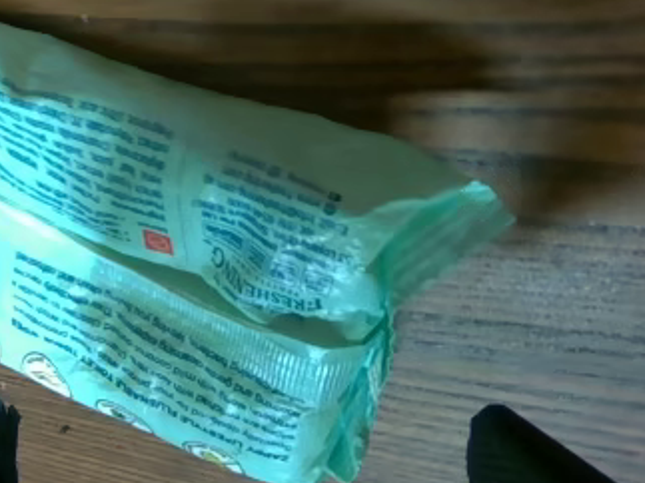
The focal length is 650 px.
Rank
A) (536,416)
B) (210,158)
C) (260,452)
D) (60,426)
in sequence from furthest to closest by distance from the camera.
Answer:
(60,426)
(536,416)
(260,452)
(210,158)

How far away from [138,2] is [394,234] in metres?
0.060

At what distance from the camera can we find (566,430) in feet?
0.437

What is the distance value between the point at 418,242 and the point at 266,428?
0.141 feet

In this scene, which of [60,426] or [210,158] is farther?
[60,426]

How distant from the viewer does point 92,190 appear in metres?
0.097

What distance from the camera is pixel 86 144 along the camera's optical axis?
93 millimetres

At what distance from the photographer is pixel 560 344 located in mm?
122

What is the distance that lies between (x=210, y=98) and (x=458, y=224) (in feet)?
0.134

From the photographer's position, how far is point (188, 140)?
0.295 ft

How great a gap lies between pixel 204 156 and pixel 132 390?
50 millimetres

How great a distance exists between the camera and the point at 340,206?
0.278ft

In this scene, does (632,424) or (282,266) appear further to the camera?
(632,424)

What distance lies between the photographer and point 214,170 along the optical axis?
0.291 feet

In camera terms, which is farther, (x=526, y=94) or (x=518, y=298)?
(x=518, y=298)

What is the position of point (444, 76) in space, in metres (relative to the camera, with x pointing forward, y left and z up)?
(0.100, -0.018, 0.025)

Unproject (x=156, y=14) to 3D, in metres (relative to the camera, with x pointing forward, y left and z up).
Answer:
(0.106, 0.028, 0.039)

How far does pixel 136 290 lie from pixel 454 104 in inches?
2.34

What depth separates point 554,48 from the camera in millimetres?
94

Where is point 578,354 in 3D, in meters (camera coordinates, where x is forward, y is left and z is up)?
(0.122, -0.045, -0.020)

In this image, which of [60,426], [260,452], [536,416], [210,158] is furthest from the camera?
[60,426]

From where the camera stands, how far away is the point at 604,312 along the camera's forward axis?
11.6 centimetres

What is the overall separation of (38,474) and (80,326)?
11.5 centimetres
